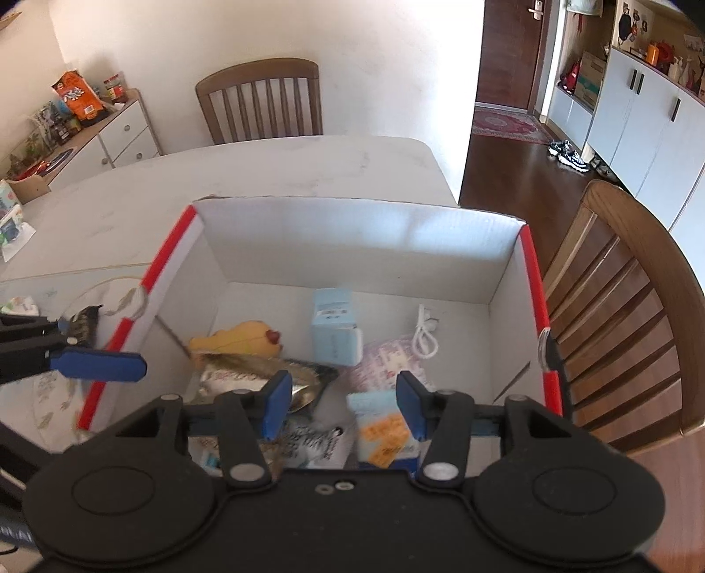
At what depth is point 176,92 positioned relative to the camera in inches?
37.53

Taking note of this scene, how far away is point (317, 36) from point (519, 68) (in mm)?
2224

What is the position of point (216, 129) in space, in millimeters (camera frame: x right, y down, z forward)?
(-487, -653, 1049)

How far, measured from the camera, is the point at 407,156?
47.1 cm

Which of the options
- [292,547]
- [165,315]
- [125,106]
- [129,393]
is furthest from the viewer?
[125,106]

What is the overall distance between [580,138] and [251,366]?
8.753 ft

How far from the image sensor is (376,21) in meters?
0.773

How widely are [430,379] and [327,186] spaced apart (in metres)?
0.295

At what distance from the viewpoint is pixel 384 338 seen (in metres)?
0.293

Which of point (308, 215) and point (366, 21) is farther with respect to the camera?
point (366, 21)

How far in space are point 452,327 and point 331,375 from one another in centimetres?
12.1

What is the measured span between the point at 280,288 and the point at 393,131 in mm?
1044

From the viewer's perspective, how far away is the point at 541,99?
2.046 metres

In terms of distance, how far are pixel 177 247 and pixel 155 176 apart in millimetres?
394

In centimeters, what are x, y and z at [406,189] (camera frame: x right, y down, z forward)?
(8.3, -15.2, 42.1)

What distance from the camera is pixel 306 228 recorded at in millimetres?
268

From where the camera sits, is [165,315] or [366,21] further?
[366,21]

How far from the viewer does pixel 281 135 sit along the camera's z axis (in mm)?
1114

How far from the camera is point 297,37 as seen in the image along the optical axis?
0.827m

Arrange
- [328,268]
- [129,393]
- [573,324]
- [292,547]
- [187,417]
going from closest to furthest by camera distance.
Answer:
[292,547], [187,417], [129,393], [328,268], [573,324]

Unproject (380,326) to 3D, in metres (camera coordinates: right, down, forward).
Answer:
(0.032, 0.022, 0.301)

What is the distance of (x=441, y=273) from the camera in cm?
28.2

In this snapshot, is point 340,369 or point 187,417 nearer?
point 187,417
